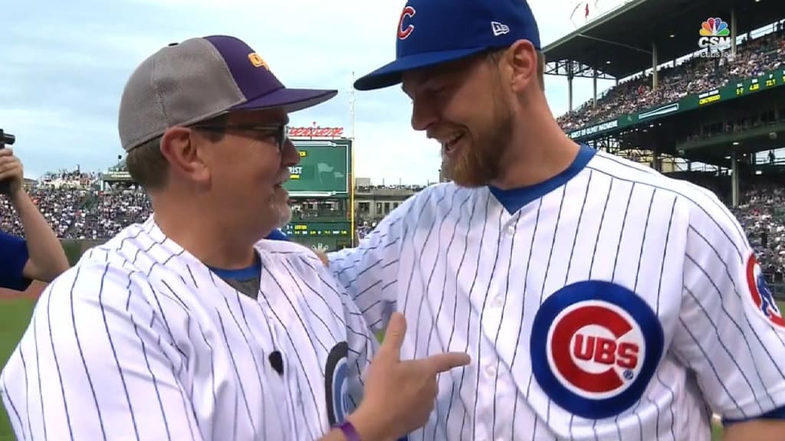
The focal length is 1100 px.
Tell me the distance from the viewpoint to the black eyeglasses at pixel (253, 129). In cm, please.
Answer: Close to 128.1 centimeters.
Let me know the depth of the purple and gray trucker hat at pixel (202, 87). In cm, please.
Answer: Around 124.5 centimeters.
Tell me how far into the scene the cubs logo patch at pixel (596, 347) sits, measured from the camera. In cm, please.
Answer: Maybe 130.7 centimeters.
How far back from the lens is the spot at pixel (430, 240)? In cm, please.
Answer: About 147.4 centimeters from the camera.
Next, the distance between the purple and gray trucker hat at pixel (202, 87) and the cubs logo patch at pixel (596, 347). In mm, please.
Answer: It comes to 551 millimeters.
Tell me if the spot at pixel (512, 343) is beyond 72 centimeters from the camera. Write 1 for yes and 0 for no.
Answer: 1
